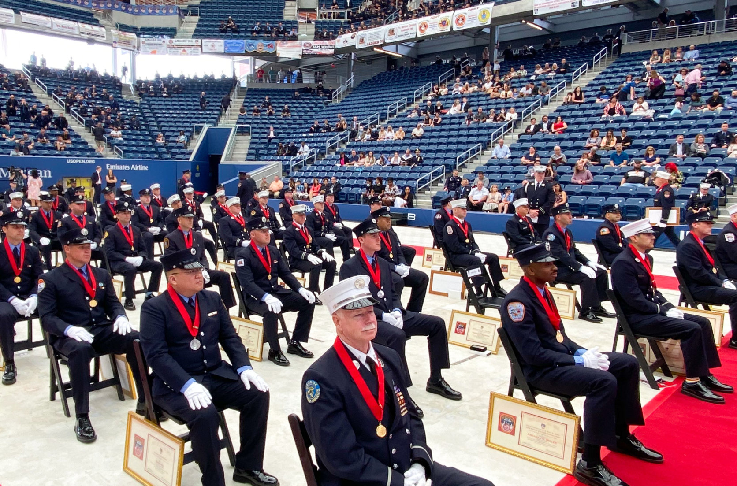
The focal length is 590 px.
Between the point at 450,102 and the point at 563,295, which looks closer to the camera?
the point at 563,295

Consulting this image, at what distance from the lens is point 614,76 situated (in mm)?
22421

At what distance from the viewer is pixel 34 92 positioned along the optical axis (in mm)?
27910

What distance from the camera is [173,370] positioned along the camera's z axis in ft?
12.3

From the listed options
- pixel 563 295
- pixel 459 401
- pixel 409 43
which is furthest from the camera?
pixel 409 43

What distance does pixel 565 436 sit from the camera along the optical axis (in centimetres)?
417

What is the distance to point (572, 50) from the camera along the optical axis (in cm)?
2577

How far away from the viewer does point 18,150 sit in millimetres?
22157

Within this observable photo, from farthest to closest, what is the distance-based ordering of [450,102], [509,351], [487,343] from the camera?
1. [450,102]
2. [487,343]
3. [509,351]

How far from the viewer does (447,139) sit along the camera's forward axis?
75.5ft

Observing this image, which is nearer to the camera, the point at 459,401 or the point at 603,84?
the point at 459,401

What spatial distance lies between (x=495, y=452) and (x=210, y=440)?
2.15m

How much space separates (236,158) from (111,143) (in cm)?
599

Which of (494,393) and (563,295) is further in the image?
(563,295)

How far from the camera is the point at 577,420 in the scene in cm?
415

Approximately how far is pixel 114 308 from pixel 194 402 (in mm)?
1972

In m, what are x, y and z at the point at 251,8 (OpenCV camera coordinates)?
(-7.10, -14.03, 36.14)

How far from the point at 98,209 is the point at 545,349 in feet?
47.7

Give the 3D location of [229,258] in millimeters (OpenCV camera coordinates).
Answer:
(-2301, 258, 9590)

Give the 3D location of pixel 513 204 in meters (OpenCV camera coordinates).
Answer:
(3.89, -1.02, 16.83)

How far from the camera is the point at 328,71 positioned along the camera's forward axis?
3663 centimetres

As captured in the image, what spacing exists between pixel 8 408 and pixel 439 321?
12.9 ft

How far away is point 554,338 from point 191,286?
8.66 feet
